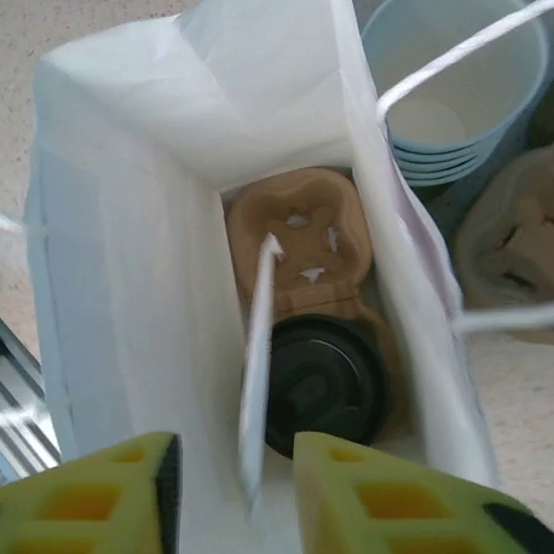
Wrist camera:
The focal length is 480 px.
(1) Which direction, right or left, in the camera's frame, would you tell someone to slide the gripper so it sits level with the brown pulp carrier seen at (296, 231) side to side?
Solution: right
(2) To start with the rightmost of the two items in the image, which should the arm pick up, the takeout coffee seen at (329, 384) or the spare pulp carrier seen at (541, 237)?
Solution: the spare pulp carrier
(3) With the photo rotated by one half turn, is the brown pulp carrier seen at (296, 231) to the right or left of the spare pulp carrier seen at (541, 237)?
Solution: right
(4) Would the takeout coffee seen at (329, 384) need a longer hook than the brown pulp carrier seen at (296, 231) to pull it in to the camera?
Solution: no
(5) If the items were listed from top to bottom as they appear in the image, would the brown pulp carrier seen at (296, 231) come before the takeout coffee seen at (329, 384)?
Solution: yes
